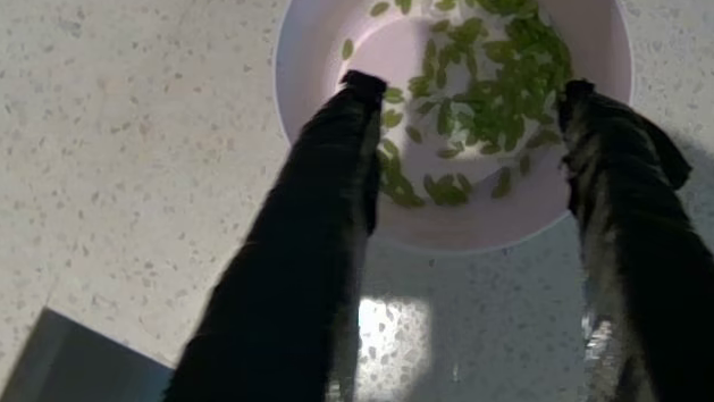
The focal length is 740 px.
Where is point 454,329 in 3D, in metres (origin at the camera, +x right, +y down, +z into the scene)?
(0.038, 0.049, 0.287)

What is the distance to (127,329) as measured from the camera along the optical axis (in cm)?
29.6

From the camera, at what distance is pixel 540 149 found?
280mm

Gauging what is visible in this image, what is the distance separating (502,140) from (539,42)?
4.1 cm

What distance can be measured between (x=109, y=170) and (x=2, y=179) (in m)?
0.043

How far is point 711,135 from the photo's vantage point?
283 millimetres

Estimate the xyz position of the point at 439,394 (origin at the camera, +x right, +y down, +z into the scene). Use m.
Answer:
(0.032, 0.074, 0.288)

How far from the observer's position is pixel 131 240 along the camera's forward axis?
296mm

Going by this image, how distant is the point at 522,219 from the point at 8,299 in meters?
0.202

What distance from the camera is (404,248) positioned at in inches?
10.87

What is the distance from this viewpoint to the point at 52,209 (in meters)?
0.298

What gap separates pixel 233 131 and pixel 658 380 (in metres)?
0.237

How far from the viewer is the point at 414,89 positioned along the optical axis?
0.289m

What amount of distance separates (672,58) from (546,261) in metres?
0.095

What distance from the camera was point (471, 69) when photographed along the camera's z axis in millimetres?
286

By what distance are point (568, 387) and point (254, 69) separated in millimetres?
174

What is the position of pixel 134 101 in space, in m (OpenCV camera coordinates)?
(-0.088, -0.040, 0.297)

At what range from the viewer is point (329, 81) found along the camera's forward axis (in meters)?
0.291
